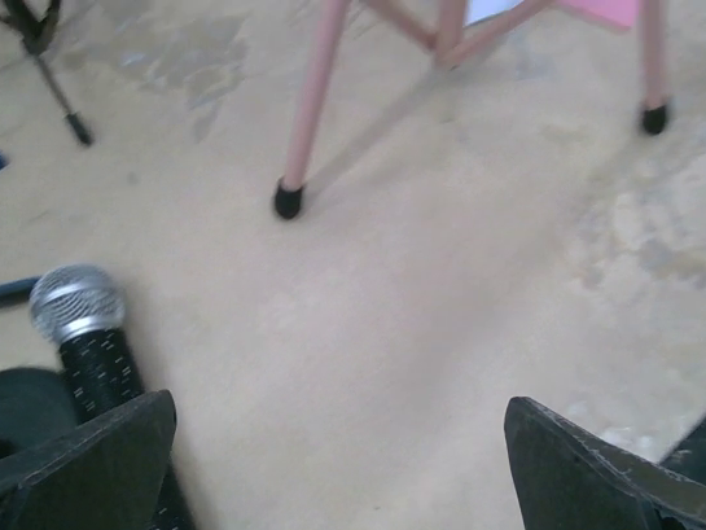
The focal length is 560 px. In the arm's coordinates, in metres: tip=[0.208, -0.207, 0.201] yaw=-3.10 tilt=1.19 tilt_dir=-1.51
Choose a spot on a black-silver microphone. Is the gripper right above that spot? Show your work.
Black-silver microphone: pixel (78, 307)
Going straight down, the gripper lands at: (370, 468)
Gap right in the picture ≈ -0.164 m
Gap up in the picture ≈ 0.084 m
Picture right, in the arm's axes = (cos(yaw), sin(yaw)) = (cos(-3.10), sin(-3.10)) = (-0.999, -0.042)
Picture up, in the arm's axes = (-sin(yaw), cos(yaw)) = (0.042, -0.999)
Move = gap right · picture right + gap up · picture up = -0.164 · (-0.999, -0.042) + 0.084 · (0.042, -0.999) = (0.167, -0.077) m
New position = tip + move = (0.208, -0.207) + (0.167, -0.077) = (0.375, -0.284) m
Distance to move = √(0.167² + (-0.077)²) = 0.184 m
Lined up (within 0.02 m)? 0.184 ≥ 0.02, so no
